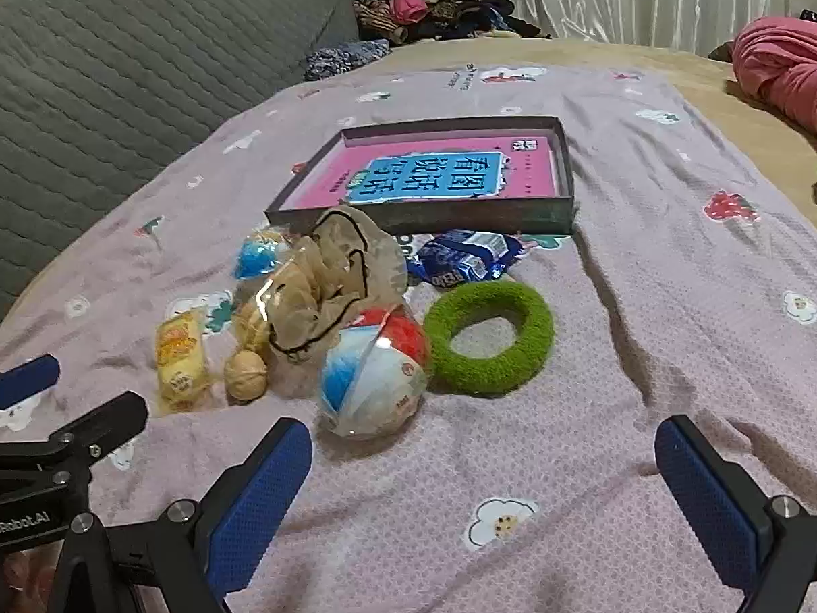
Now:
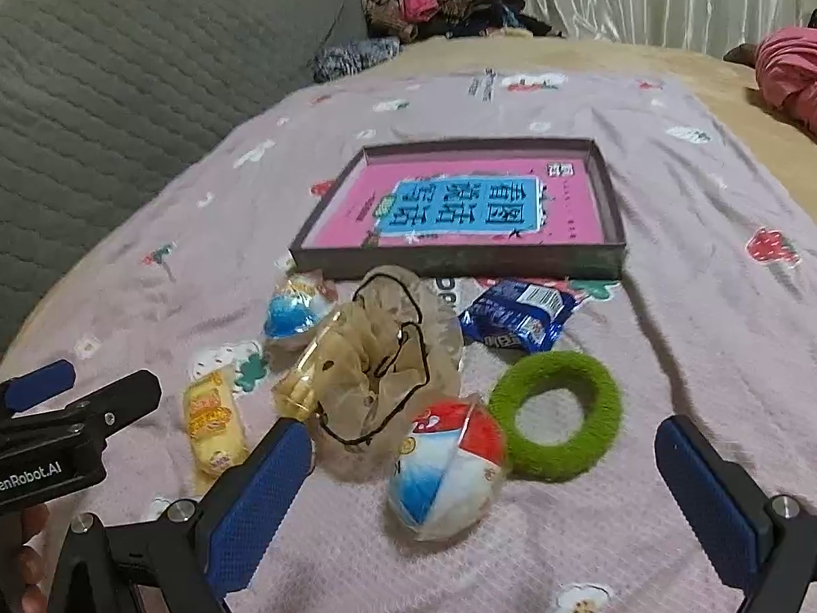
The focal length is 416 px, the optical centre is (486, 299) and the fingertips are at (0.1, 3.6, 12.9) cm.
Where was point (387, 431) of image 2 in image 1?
[324, 341]
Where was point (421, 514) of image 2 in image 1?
[339, 402]
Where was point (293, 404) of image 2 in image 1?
[250, 328]
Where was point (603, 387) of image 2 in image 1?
[533, 309]
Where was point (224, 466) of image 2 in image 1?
[183, 389]
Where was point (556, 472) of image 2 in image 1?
[484, 386]
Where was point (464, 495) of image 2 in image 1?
[380, 387]
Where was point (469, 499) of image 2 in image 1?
[385, 392]
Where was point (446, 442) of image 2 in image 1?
[366, 335]
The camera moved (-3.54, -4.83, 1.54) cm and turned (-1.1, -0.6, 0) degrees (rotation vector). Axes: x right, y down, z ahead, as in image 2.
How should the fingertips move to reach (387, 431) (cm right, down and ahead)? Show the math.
Match in image 1: (324, 341)
Lens distortion: small
Corrected for the turn = (324, 341) rotated by (1.1, 0.6, 0) degrees = (329, 333)
Shift in y = 333 - 431 = -98 px
Pixels from centre = 333 - 299 = 34 px
Depth = (focal length × move down - pixels from centre × move ahead) / shift = (416 × (-4.83) - 34 × 1.54) / (-98) = (-2009.28 - 52.36) / (-98) = -2061.64 / (-98) = 21.0 cm
Right of the camera ≈ -5.3 cm
Down from the camera ≈ 7.1 cm
From the fingertips = (right, down, depth) - fingertips = (-5.3, 7.1, 21.0) - (0.1, 3.6, 12.9) = (-5.4, 3.5, 8.1) cm
Between the fingers? no
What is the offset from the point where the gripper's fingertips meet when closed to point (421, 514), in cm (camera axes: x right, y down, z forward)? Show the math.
Match in image 1: (339, 402)
Lens distortion: too large to triangulate
Estimated depth ≈ 15.7 cm
Right of the camera ≈ -2.7 cm
Down from the camera ≈ 9.0 cm
From the fingertips = (right, down, depth) - fingertips = (-2.7, 9.0, 15.7) - (0.1, 3.6, 12.9) = (-2.8, 5.4, 2.8) cm
Between the fingers? no
